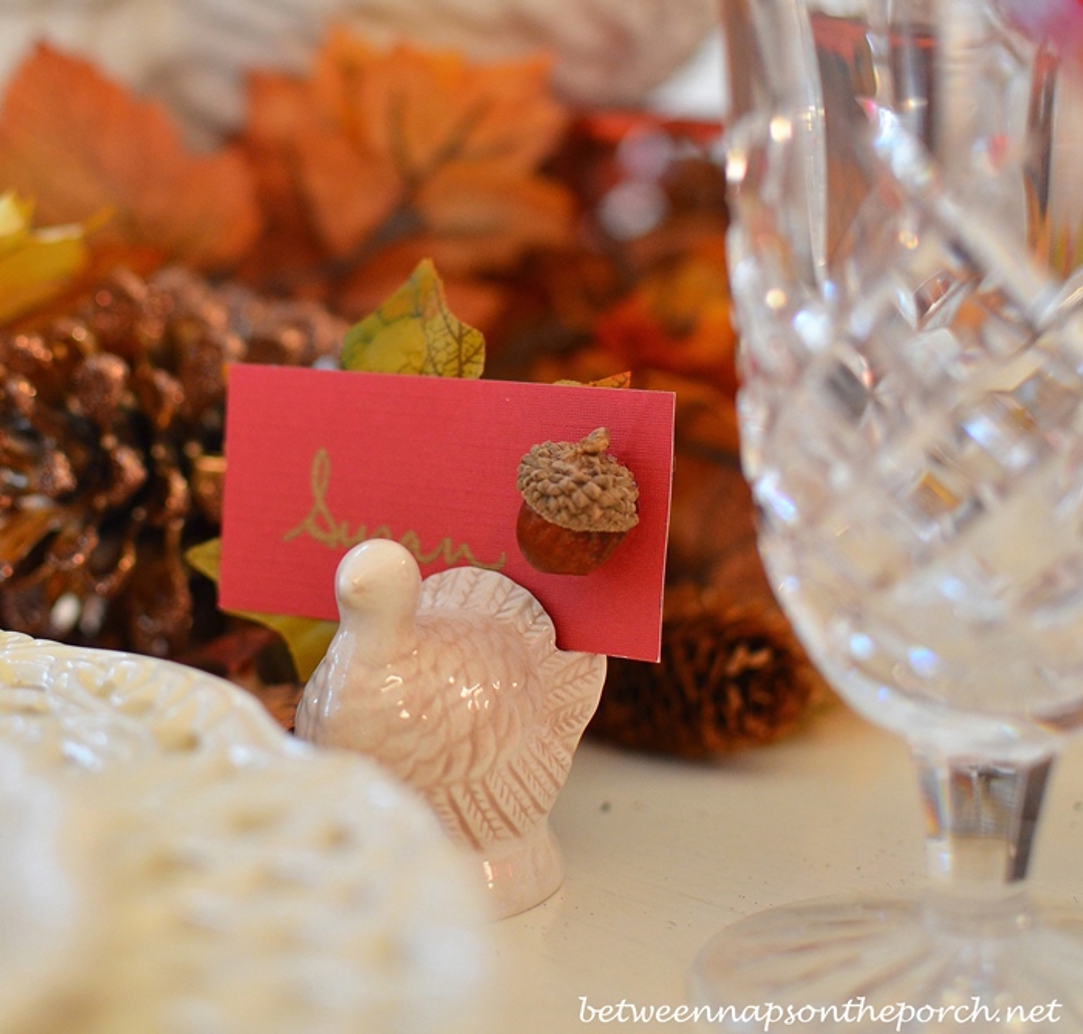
Query: The acorn on place card seen at (574, 505) — how wide is it in reality (centimeters)? Round it.
Result: 2 cm
Query: open gripper how much for the brown pine cone seen at (709, 681) (centimeters)? Round it.
Result: 5 cm
Query: The acorn on place card seen at (574, 505) — depth (centimeters)? Round it.
Result: 33 cm
Query: Looking at this picture, how long is the white ceramic turkey (centimeters)? Round it.
Result: 7 cm
